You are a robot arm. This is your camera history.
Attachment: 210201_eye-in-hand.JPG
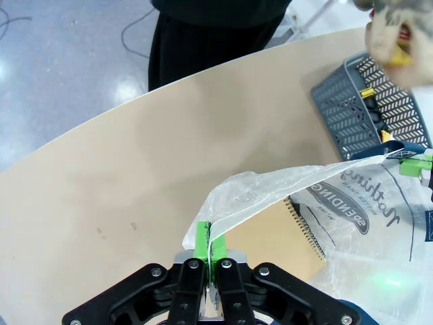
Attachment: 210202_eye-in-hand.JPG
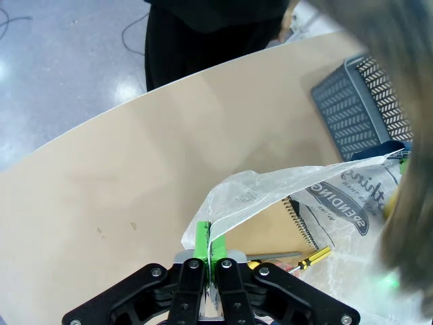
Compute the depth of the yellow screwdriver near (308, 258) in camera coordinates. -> Roughly 369 millimeters.
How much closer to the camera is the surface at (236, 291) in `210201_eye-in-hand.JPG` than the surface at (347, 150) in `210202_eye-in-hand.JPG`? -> 339 millimeters.
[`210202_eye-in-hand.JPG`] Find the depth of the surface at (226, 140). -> Roughly 395 millimeters.
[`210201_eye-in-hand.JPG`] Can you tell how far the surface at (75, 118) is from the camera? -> Roughly 720 millimeters.
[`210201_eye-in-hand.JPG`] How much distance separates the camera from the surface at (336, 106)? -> Roughly 390 millimeters.
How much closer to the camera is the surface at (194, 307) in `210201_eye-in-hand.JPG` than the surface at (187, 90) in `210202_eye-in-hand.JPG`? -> 306 millimeters.
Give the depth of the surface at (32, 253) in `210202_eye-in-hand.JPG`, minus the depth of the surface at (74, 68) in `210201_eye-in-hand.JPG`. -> -405 millimeters.
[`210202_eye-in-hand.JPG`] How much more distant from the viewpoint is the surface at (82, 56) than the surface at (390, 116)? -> Roughly 299 millimeters.
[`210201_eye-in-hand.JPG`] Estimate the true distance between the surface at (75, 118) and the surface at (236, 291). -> Roughly 813 millimeters.
